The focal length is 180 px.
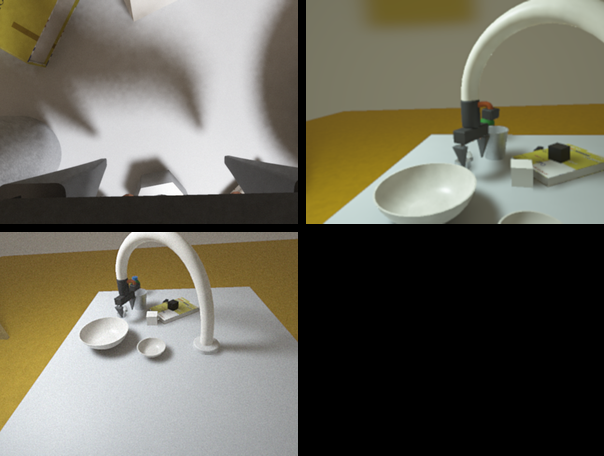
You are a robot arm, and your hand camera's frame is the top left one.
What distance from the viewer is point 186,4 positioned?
5.14 inches

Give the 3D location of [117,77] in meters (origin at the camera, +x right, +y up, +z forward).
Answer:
(-0.024, 0.026, 0.136)

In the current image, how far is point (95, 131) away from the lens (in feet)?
0.462

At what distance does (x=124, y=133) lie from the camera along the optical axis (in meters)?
0.142

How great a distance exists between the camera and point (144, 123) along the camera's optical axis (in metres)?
0.141

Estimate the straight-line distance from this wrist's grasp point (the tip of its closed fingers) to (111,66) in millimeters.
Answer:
78

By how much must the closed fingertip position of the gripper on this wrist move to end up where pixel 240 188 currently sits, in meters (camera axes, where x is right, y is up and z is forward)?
(0.061, -0.027, 0.022)

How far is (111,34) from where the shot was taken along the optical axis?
5.20 inches

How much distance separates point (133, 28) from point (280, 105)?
0.418 ft

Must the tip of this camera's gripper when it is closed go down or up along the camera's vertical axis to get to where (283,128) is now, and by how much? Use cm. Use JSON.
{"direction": "up", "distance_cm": 1.9}

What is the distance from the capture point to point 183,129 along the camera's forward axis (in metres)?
0.142

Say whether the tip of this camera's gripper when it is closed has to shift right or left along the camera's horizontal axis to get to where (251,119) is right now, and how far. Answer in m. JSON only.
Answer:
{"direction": "right", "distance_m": 0.069}

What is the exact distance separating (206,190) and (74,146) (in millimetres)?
112

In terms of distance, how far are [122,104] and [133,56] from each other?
37 mm

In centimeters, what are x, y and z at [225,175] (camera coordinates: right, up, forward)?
(6.3, -5.1, 14.8)

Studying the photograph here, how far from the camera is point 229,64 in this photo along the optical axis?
0.137 meters

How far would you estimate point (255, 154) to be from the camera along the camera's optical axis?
14.6 centimetres

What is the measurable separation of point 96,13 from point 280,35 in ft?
0.448

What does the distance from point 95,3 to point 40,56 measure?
2.10 inches

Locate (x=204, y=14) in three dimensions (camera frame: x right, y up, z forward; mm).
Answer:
(40, 70, 132)

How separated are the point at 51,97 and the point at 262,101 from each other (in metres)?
0.161

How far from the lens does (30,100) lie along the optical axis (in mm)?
137
